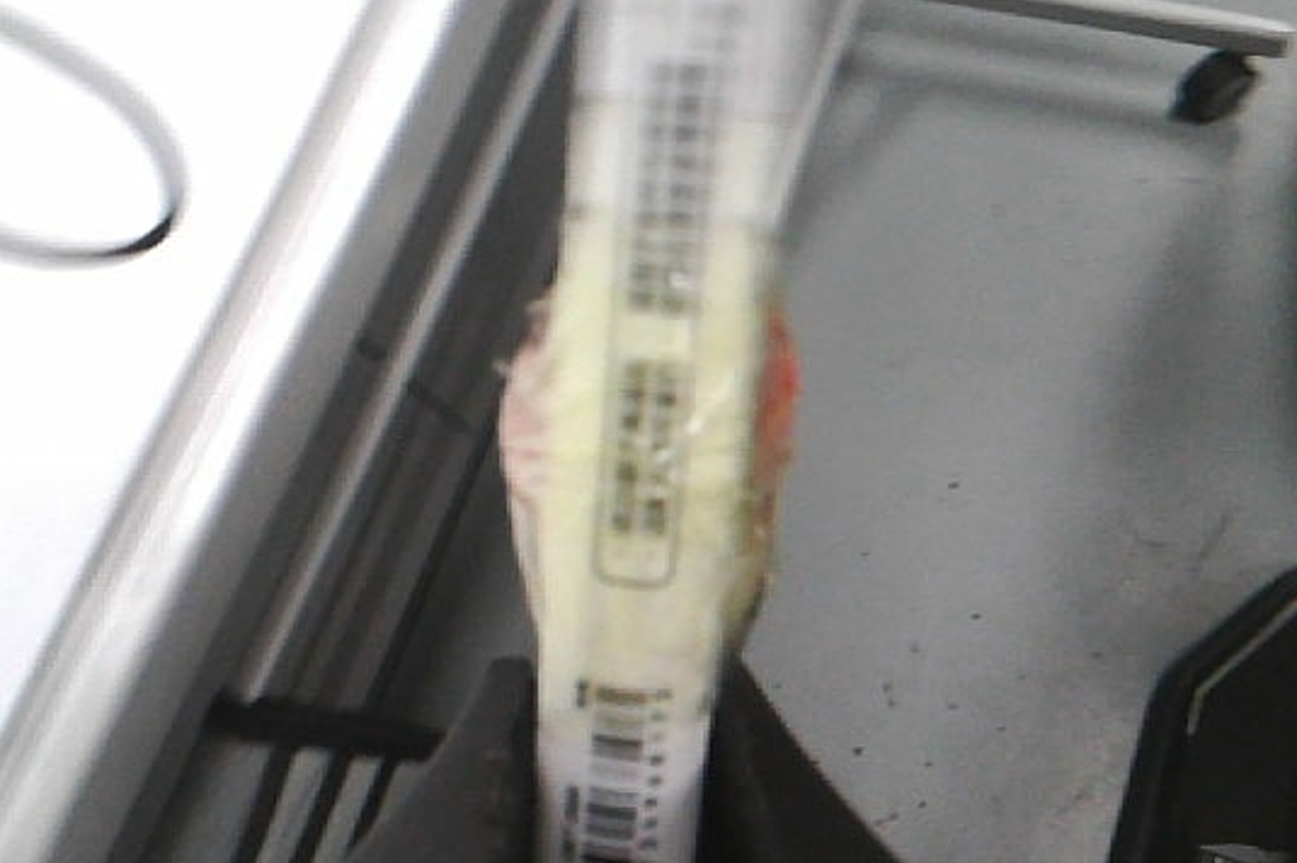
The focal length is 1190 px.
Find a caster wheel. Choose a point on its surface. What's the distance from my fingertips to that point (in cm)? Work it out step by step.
Where the fingertips would meet: at (615, 747), depth: about 11.6 cm
Caster wheel: at (1213, 90), depth: about 107.0 cm
Ahead = object depth - fingertip depth = 107.0 - 11.6 = 95.4 cm
Right of the fingertips: about 52.7 cm
Down from the fingertips: about -31.4 cm
Straight-line distance = sqrt(ahead^2 + right^2 + down^2) = sqrt(95.4^2 + 52.7^2 + (-31.4)^2) = 113.4 cm
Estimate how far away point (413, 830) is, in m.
0.08
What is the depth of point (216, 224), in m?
0.25
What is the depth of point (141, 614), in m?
0.24
